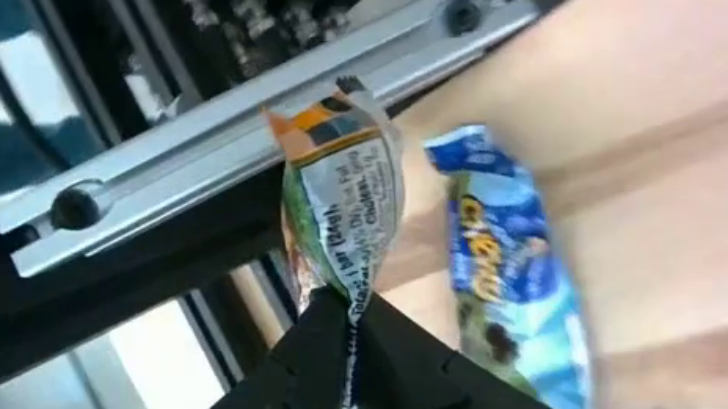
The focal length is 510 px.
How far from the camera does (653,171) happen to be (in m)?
0.142

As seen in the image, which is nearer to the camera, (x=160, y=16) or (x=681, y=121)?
(x=681, y=121)

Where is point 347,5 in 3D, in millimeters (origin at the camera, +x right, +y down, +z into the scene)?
(-6, -65, 171)

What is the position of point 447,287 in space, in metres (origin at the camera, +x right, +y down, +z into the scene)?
(0.028, 0.029, 0.178)

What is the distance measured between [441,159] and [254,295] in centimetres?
10.6

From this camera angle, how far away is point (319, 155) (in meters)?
0.091

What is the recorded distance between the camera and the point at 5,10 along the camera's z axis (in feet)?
0.803

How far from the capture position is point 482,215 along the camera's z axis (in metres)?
0.151

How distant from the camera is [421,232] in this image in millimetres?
179

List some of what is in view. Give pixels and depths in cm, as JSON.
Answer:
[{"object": "green-and-orange wrapped bar", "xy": [339, 185], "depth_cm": 9.1}, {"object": "blue bar", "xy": [509, 264], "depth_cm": 14.9}]

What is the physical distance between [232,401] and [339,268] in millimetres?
36

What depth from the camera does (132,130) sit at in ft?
0.757

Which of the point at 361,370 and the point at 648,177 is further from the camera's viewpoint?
the point at 648,177

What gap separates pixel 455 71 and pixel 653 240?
7.1 centimetres

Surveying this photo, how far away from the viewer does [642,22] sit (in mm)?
136

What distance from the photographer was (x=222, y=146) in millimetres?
134

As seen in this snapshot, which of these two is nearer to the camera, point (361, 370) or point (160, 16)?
point (361, 370)

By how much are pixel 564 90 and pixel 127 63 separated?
0.602ft
